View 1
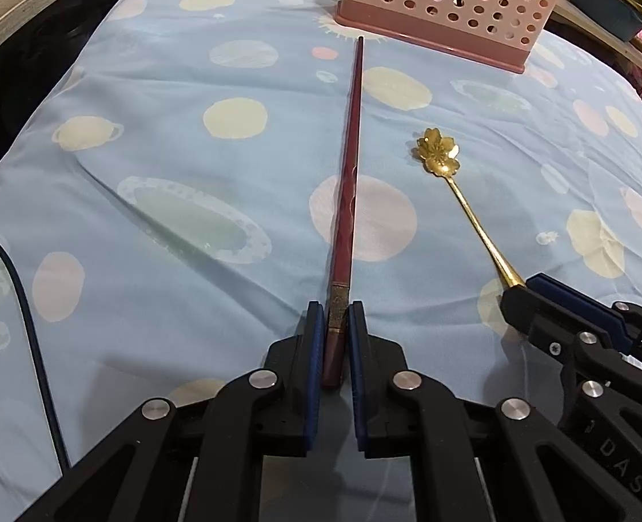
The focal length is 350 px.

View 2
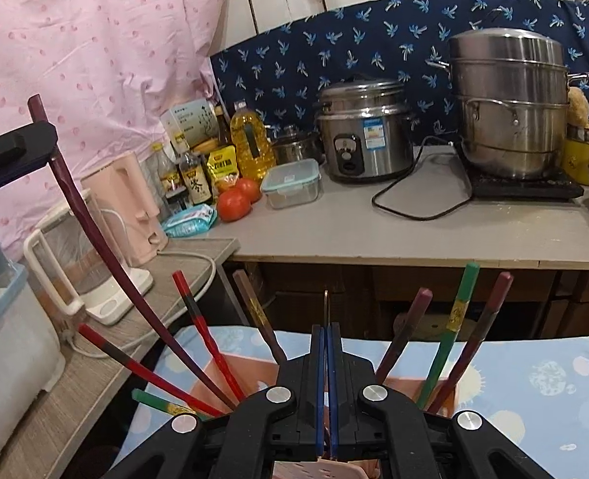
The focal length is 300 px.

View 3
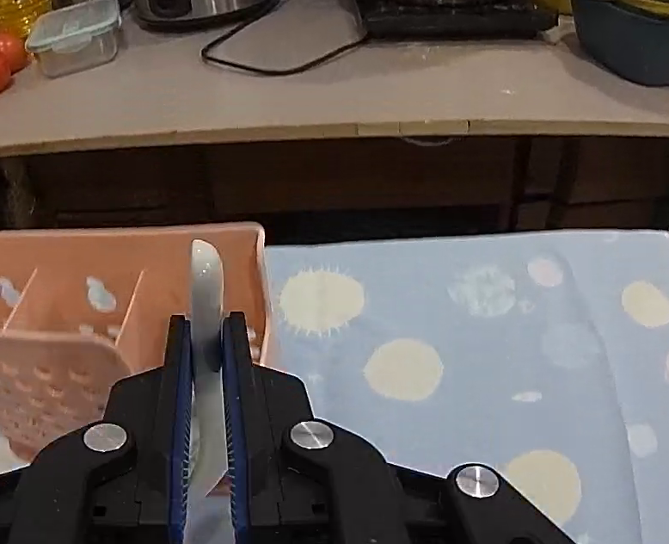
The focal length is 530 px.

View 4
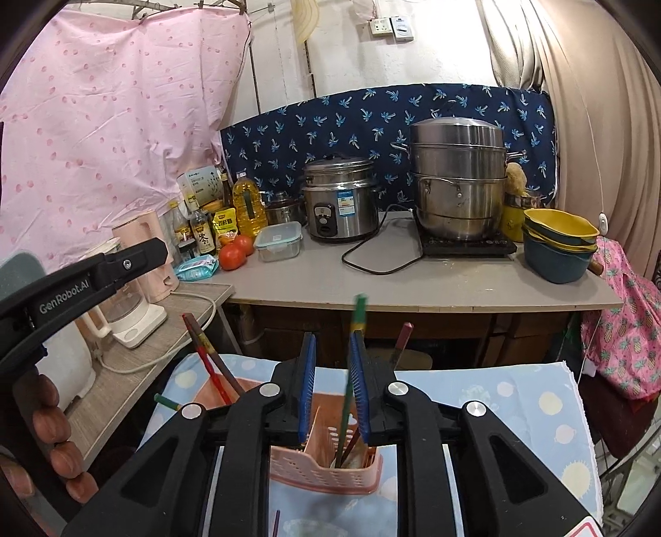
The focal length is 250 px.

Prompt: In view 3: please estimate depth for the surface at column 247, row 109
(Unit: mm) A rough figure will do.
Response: 547 mm

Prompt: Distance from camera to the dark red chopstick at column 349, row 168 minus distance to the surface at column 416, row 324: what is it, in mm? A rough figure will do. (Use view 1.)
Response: 31 mm

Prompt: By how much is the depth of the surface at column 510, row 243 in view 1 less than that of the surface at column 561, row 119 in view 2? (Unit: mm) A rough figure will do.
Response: 244 mm

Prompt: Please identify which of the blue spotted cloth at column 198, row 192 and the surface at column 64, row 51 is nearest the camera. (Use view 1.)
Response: the blue spotted cloth at column 198, row 192

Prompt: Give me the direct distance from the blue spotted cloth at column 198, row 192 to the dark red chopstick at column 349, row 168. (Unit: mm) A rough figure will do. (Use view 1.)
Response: 71 mm

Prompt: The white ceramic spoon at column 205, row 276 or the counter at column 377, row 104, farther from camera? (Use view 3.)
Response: the counter

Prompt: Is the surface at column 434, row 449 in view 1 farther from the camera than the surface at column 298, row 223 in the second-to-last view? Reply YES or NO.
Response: NO

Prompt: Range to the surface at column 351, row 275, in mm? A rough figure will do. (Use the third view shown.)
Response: 405 mm

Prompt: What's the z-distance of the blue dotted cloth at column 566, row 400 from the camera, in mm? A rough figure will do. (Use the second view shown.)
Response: 191 mm

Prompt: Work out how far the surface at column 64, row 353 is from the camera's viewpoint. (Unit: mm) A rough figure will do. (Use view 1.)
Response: 104 mm

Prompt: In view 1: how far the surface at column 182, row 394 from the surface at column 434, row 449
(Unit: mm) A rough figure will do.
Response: 84 mm

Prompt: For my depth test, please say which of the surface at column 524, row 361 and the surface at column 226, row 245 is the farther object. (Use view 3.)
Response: the surface at column 524, row 361

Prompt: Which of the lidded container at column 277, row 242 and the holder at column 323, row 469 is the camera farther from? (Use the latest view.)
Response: the lidded container

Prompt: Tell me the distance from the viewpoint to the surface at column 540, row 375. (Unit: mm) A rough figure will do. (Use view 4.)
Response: 299 mm

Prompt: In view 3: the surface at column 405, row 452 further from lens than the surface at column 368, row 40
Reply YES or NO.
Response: NO

